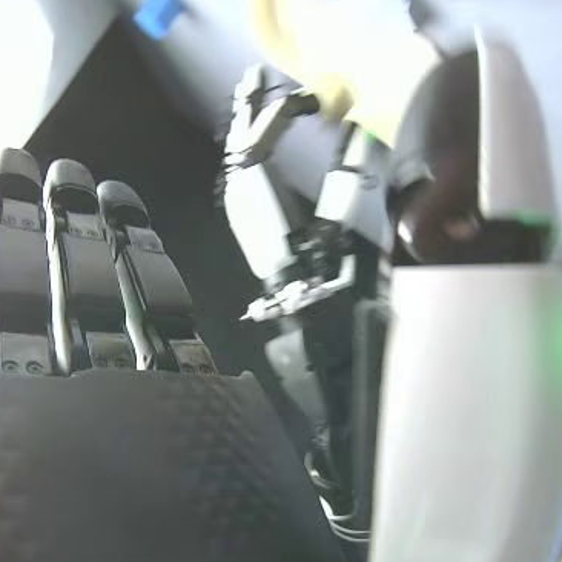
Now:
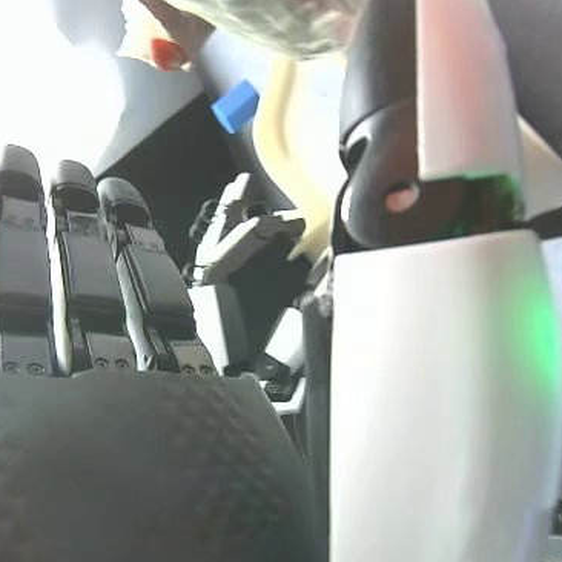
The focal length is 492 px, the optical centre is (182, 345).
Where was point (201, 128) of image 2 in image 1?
[126, 50]
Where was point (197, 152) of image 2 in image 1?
[127, 77]
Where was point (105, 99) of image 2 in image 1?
[32, 36]
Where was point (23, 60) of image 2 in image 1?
out of view
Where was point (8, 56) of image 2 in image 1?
out of view
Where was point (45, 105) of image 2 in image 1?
out of view
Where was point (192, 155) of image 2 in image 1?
[124, 81]
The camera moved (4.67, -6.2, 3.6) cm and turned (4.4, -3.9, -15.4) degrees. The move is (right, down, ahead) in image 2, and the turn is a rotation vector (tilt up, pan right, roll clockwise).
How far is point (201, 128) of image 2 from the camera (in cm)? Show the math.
Same point in image 1: (126, 50)
Lens distortion: too large to triangulate
Depth by eye ~ 66.8 cm
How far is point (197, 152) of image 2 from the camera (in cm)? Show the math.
Same point in image 1: (127, 77)
Lens distortion: small
Corrected for the turn = (127, 77) rotated by (-4.4, 3.9, 15.4) degrees = (227, 123)
Disparity in x = 227 - 197 = 30 px
Pixels from centre = 227 - 182 = 45 px
Depth = (focal length * move right - pixels from centre * move ahead) / disparity = (492 * 4.67 - 45 * 3.6) / 30 = (2297.64 - 162) / 30 = 2135.64 / 30 = 71.2 cm
